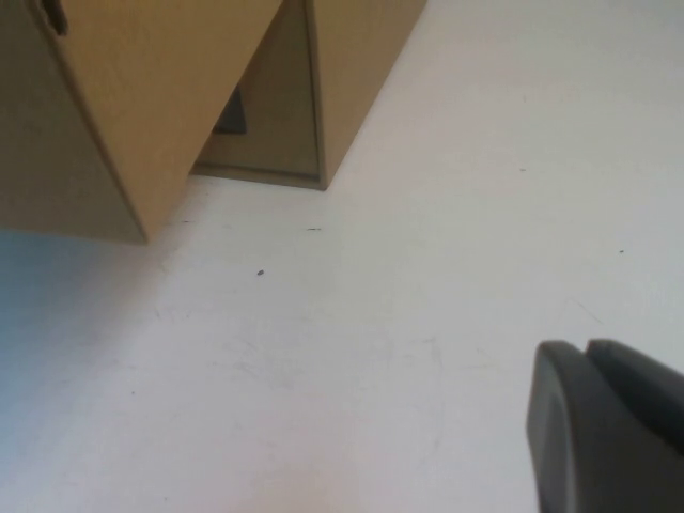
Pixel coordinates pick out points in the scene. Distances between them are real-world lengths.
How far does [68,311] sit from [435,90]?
0.31m

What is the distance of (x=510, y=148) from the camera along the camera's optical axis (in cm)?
42.5

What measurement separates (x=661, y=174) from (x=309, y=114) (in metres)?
0.21

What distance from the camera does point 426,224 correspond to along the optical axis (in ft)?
1.22

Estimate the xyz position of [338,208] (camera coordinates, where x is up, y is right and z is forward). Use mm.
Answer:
(33, 3, 390)

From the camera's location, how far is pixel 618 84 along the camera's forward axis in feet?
1.57

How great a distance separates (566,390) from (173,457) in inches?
8.24

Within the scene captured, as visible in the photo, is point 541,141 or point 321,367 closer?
point 321,367

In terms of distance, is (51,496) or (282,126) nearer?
(51,496)

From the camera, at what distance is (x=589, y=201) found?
1.229ft

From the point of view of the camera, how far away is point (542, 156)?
0.41 metres

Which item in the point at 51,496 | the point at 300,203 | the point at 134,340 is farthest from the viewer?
the point at 300,203

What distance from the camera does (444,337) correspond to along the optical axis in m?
0.30

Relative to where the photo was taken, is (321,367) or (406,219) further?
(406,219)

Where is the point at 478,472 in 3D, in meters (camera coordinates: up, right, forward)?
(-0.080, 0.056, 0.249)

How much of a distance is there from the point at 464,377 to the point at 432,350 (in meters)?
0.02

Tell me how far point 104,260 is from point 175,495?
0.538ft

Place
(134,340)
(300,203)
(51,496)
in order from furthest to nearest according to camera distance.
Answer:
(300,203) → (134,340) → (51,496)

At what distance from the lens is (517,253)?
0.34 m

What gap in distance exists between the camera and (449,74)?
516 mm

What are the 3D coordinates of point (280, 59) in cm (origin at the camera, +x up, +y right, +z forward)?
(11.2, -2.9, 35.5)

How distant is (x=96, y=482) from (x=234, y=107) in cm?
22.5

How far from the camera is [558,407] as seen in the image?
0.09 m
